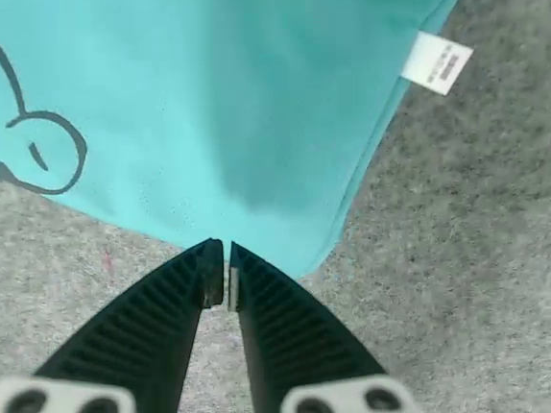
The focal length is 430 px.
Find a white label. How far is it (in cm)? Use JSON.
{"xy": [439, 61], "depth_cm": 14.4}
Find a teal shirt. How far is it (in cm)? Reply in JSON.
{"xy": [206, 96], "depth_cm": 15.4}
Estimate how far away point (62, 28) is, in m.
0.143
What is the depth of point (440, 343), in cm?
22.8
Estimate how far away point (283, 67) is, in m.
0.149
